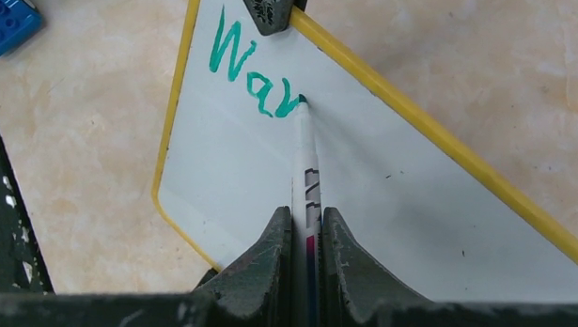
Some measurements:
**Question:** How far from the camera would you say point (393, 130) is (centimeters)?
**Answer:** ~15.5cm.

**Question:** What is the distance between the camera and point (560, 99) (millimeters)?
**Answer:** ~319mm.

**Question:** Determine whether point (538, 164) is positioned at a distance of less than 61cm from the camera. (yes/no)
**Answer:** Yes.

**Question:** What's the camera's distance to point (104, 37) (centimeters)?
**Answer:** ~37.1cm.

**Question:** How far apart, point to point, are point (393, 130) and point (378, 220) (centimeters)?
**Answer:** ~4.9cm.

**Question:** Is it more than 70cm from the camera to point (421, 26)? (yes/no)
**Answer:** No.

